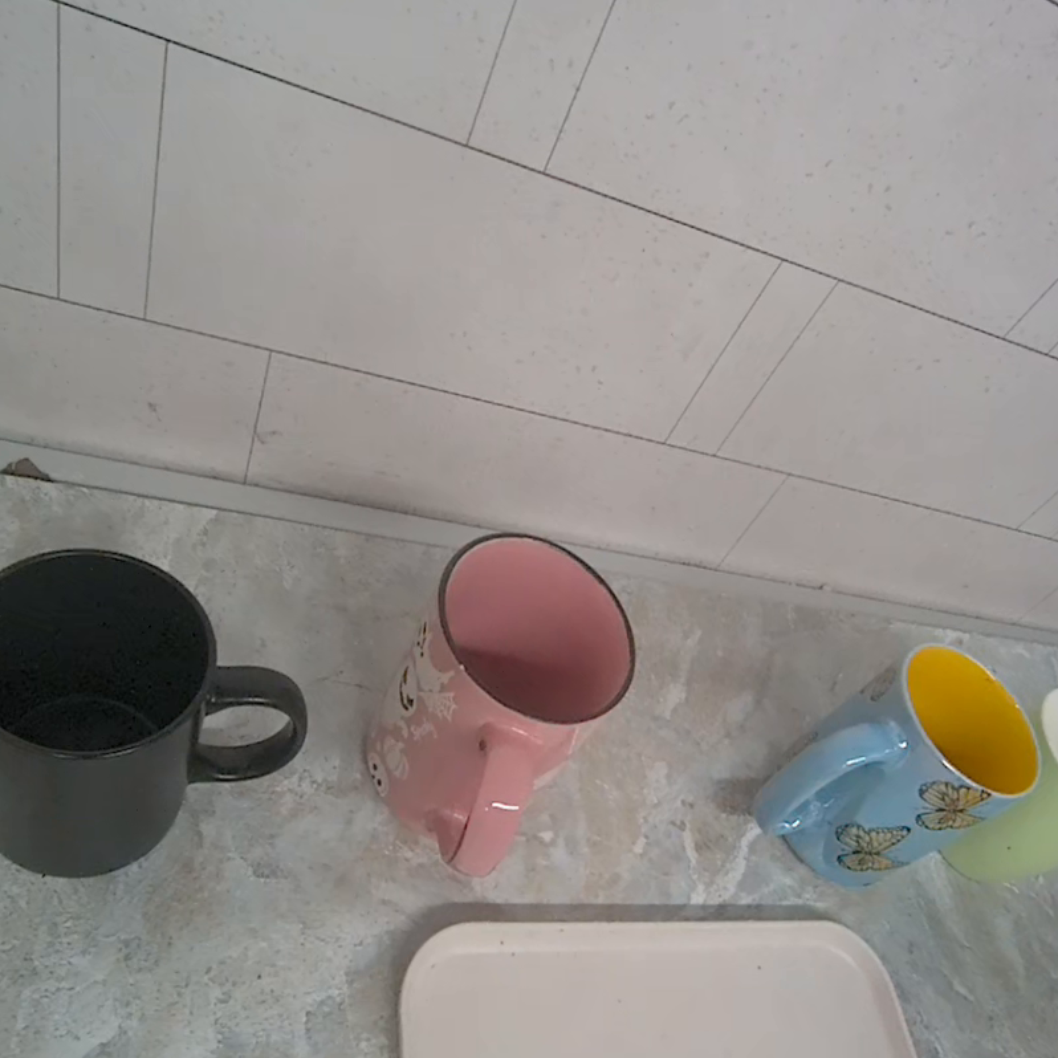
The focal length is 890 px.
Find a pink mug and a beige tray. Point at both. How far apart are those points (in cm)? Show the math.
Pink mug: pixel (521, 659), depth ≈ 41.4 cm
Beige tray: pixel (582, 1036), depth ≈ 39.0 cm
Difference across the image ≈ 15.6 cm
Depth difference = 41.4 − 39.0 = 2.4 cm
Distance = √(difference across the image² + depth difference²) = √(15.6² + 2.4²) = 15.8 cm
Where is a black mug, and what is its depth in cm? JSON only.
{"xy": [88, 682], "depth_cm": 36.5}
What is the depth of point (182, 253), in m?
0.41
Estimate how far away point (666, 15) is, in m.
0.36
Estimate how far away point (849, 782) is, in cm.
44.3
